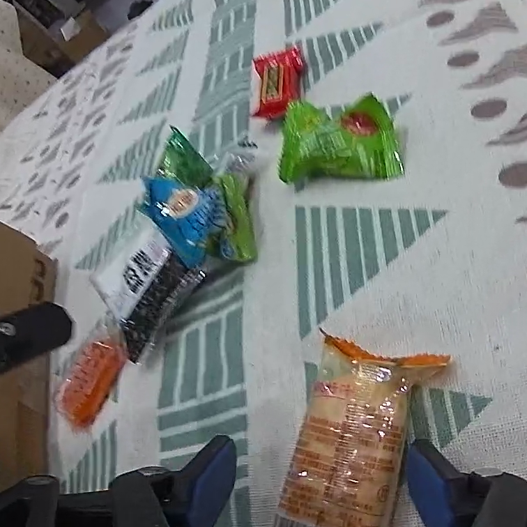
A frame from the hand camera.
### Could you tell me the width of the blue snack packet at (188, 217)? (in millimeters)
Roughly 35mm.

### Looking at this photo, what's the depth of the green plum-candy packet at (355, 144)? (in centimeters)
Roughly 23.1cm.

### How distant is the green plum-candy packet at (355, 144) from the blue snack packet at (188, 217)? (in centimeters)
Roughly 8.3cm.

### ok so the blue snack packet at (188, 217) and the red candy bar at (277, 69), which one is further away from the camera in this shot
The red candy bar.

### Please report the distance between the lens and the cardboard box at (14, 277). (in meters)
Roughly 0.308m.

